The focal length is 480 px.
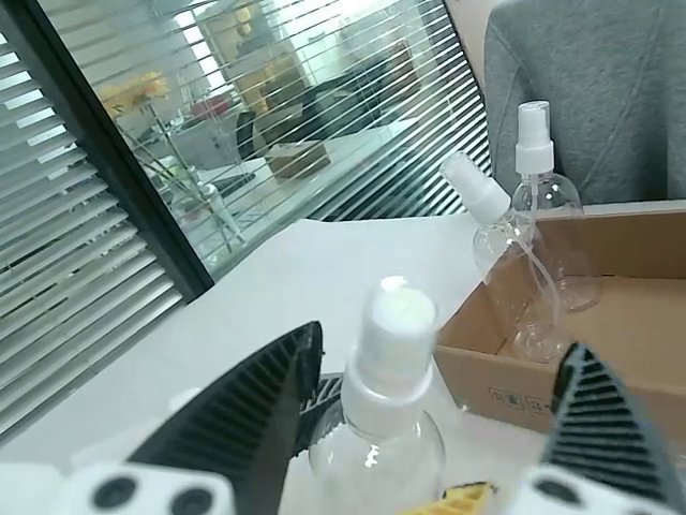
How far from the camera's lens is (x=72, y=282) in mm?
632

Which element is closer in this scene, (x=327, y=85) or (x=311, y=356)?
(x=311, y=356)

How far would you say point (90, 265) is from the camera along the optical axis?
647mm

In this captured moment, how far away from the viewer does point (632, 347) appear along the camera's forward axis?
0.291 m

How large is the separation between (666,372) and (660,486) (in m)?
0.232

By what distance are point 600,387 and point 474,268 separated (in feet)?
1.159

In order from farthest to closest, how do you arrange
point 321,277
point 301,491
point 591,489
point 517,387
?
point 321,277
point 301,491
point 517,387
point 591,489

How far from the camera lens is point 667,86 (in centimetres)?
37.1

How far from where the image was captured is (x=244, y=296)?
62.0cm

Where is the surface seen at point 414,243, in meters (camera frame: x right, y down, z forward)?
(0.068, -0.017, 0.543)

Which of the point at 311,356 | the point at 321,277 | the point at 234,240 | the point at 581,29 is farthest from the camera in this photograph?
the point at 234,240

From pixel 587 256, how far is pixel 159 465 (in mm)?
338

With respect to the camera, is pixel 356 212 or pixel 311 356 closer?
pixel 311 356

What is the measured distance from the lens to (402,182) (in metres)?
1.021

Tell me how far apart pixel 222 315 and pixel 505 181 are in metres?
0.370

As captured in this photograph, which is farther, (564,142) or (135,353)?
(135,353)

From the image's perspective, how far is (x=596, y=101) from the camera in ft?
1.427

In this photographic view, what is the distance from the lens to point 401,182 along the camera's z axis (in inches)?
40.07

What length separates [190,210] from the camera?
76.3cm

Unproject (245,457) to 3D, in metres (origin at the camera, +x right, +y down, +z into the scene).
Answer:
(-0.019, 0.035, 0.086)

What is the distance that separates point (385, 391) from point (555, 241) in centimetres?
24.2

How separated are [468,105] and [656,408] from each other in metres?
1.024

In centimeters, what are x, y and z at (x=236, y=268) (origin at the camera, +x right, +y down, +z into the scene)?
(-17.6, 1.6, 72.7)
